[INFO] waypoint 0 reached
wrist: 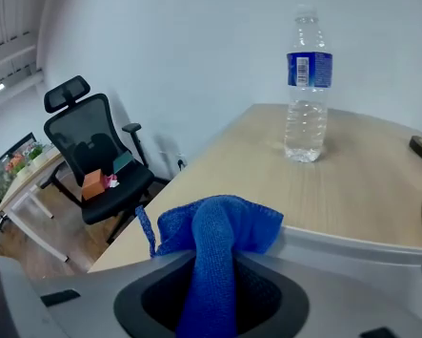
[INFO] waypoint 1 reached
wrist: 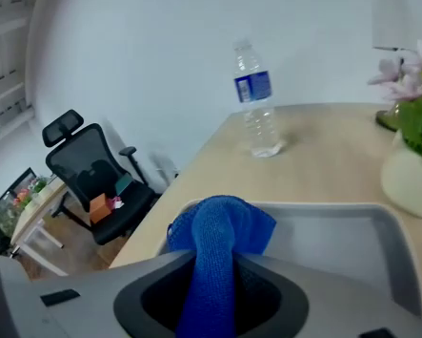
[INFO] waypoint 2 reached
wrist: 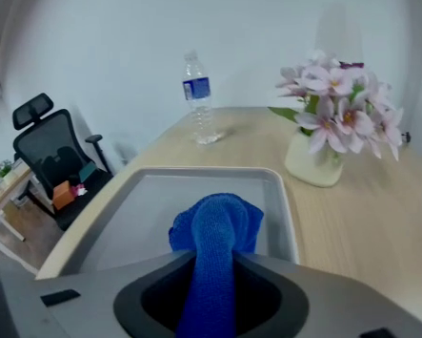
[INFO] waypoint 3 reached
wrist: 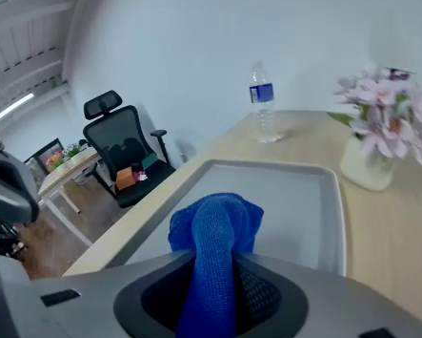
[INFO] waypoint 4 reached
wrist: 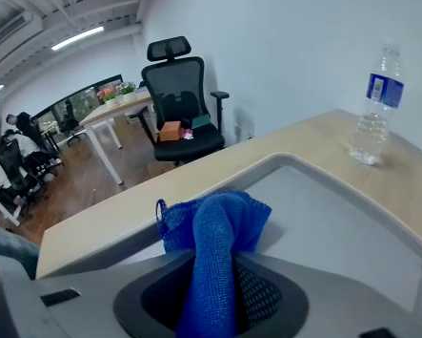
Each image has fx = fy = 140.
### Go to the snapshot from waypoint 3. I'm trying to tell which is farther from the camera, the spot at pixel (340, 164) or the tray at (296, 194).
the spot at pixel (340, 164)

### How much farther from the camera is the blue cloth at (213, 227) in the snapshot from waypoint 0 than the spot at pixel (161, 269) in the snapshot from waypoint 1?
2.8 cm

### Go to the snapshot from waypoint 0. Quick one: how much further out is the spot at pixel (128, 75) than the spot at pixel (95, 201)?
12.2 cm

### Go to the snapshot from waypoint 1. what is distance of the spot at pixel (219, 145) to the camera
40.8 cm

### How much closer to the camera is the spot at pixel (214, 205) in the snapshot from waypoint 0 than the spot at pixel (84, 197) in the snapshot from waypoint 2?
66.1 cm

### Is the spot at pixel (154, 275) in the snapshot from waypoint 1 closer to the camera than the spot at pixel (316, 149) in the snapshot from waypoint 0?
yep

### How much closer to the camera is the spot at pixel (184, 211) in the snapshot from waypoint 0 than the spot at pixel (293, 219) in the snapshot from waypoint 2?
4.8 cm

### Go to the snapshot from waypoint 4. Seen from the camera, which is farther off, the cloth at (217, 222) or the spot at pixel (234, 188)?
the spot at pixel (234, 188)

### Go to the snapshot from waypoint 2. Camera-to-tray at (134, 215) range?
19.6 cm

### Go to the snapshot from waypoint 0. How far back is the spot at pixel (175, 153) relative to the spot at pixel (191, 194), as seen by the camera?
87.4 cm

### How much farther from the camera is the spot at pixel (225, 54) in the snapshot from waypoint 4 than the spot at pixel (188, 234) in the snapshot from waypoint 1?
87.2 cm

